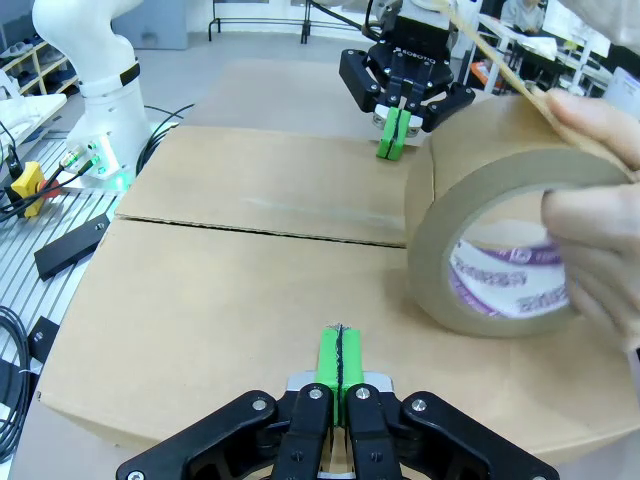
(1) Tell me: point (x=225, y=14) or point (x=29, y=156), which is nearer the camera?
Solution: point (x=29, y=156)
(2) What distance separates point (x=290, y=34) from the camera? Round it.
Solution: 349 cm
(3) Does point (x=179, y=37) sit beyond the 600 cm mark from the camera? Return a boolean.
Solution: false
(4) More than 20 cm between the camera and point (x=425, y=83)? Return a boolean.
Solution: true
